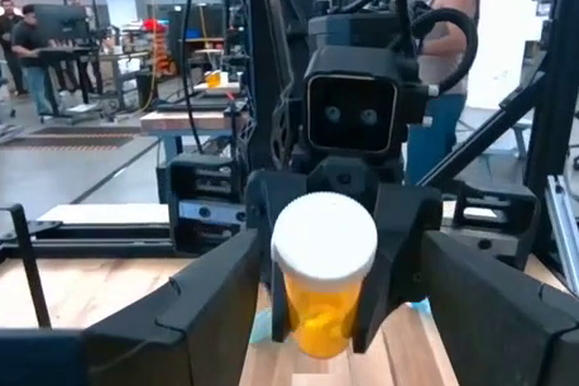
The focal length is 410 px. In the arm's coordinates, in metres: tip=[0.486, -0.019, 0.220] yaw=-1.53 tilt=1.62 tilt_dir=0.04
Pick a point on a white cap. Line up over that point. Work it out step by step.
White cap: pixel (324, 232)
Where the gripper would land: below the picture
Gap right in the picture: about -0.007 m
Gap up in the picture: about -0.005 m (measured parallel to the ground, though from here the point appears above the landing spot)
Picture right, in the arm's axes = (cos(yaw), sin(yaw)) = (cos(-1.53), sin(-1.53)) = (0.041, -0.999)
Picture up, in the arm's axes = (-sin(yaw), cos(yaw)) = (0.999, 0.041)
Move = gap right * picture right + gap up * picture up = -0.007 * (0.041, -0.999) + (-0.005) * (0.999, 0.041) = (-0.005, 0.007) m
Goal = tip + move = (0.486, -0.019) + (-0.005, 0.007) = (0.481, -0.012) m
Distance to move = sqrt((-0.005)^2 + 0.007^2) = 0.009 m
Lined up to begin with (within 0.02 m)? 0.009 < 0.02, so yes
